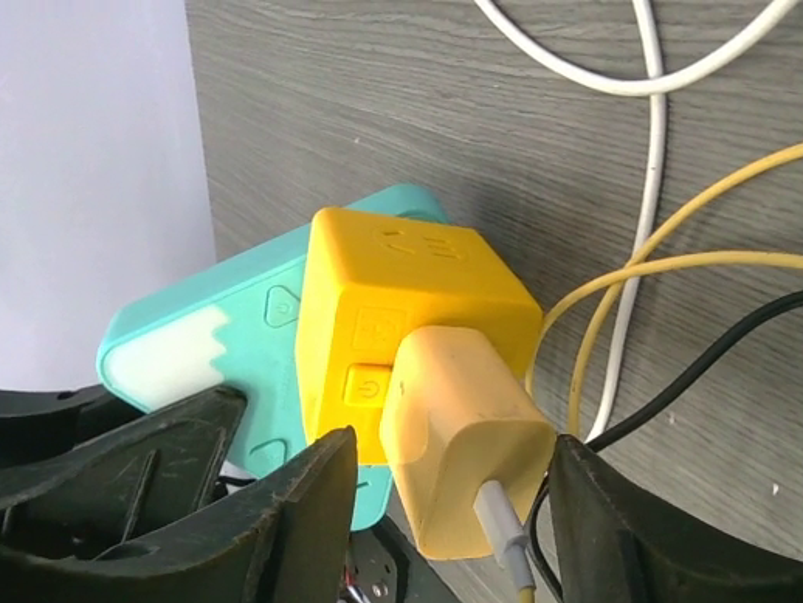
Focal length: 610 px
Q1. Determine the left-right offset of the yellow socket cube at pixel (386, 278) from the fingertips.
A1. Probably 0.016 m to the left.

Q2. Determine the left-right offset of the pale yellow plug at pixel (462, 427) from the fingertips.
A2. Probably 0.003 m to the right.

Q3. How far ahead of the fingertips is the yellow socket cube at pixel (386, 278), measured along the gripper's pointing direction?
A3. About 0.036 m.

